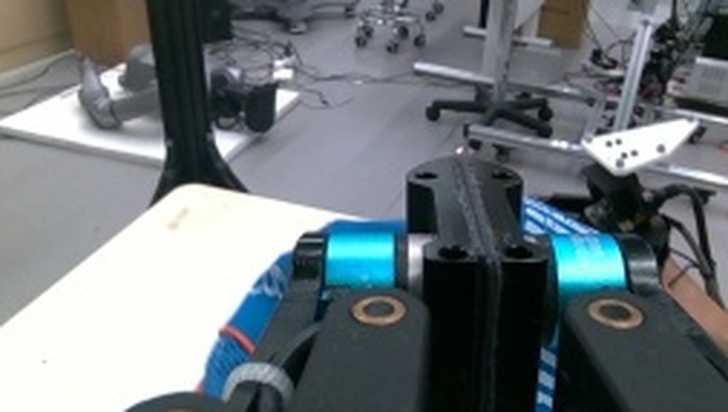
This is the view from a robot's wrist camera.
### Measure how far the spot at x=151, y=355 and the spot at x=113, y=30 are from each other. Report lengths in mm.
approximately 2608 mm

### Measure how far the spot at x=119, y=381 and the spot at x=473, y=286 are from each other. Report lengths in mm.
approximately 462 mm

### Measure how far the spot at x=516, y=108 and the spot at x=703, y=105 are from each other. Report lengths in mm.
approximately 830 mm

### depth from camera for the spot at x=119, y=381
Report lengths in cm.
approximately 48.4 cm

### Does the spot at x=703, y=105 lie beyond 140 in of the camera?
no

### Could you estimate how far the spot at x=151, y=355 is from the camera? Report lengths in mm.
approximately 507 mm

